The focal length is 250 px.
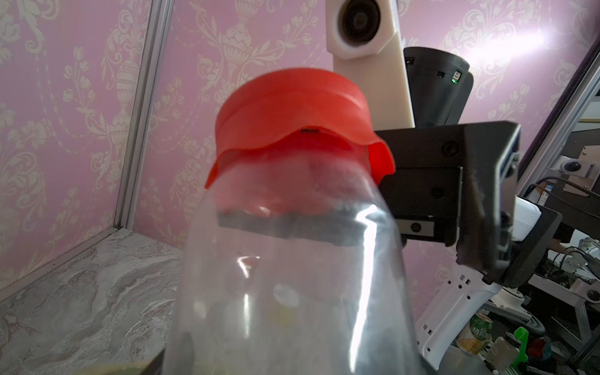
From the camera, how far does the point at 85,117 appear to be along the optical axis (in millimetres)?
521

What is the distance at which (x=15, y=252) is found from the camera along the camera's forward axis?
45.5 cm

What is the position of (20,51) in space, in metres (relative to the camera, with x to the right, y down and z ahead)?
(-0.425, -0.193, 0.370)

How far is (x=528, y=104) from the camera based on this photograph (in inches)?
26.45

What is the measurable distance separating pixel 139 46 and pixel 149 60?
37 mm

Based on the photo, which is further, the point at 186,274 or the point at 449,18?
the point at 449,18

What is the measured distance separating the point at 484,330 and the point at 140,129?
1159mm

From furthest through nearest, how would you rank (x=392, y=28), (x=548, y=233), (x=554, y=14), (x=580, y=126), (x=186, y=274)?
(x=580, y=126)
(x=554, y=14)
(x=548, y=233)
(x=392, y=28)
(x=186, y=274)

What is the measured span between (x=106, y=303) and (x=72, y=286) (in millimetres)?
80

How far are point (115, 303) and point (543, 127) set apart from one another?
1081mm

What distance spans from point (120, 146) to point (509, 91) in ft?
3.30

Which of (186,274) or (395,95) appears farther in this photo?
(395,95)

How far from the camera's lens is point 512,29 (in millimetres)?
634

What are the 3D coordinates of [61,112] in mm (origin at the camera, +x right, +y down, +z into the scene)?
(-455, -133, 465)

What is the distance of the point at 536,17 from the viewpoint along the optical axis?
24.70 inches

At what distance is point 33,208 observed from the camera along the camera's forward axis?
18.34 inches

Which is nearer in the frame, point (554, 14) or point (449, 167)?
point (449, 167)

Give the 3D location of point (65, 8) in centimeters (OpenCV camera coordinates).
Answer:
(-39.5, -28.1, 41.7)

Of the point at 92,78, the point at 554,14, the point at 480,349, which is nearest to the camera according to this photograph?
the point at 92,78

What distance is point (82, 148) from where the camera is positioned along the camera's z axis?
536mm

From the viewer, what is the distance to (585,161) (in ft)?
2.04

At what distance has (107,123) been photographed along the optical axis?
1.933 ft

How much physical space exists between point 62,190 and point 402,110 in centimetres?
67.9
